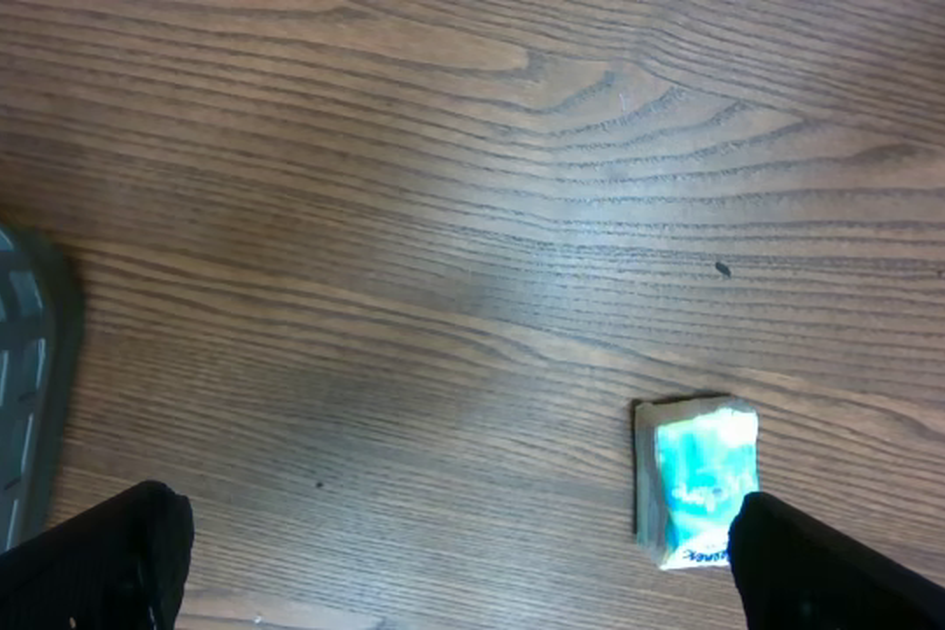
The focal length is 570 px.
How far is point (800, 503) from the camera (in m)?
0.286
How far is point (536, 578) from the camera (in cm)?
28.8
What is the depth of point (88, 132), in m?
0.250
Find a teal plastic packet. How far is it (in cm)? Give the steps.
Pixel: (693, 434)
Edge pixels: (696, 399), (696, 566)
Apparent size = 566 − 399 = 167 px
Real size ≈ 7.5 cm
Depth = focal length × real size / apparent size = 570 × 7.5 / 167 = 25.6 cm
